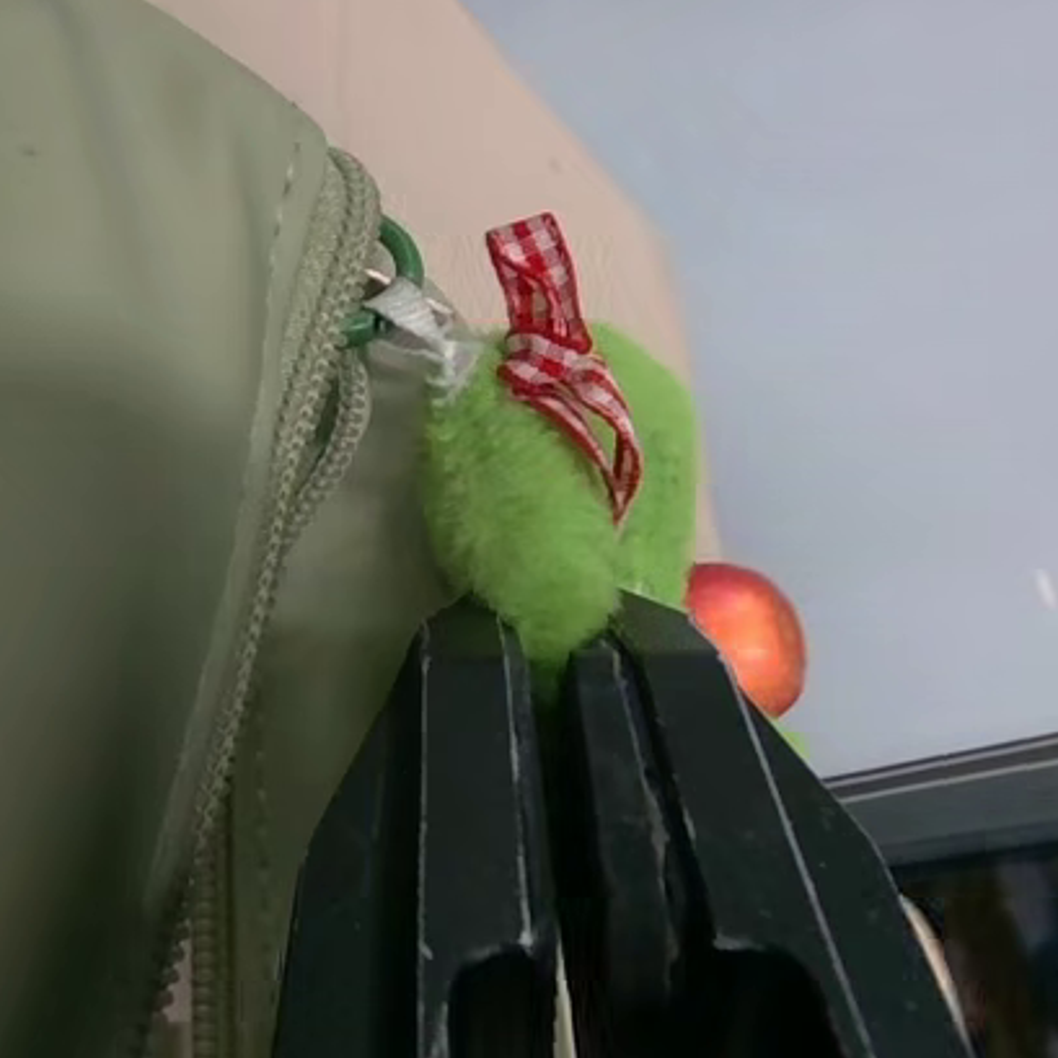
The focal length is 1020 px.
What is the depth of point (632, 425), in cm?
9.9
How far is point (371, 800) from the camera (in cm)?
6.6
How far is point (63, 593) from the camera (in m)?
0.078
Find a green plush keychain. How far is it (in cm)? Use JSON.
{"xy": [526, 487], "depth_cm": 9.1}
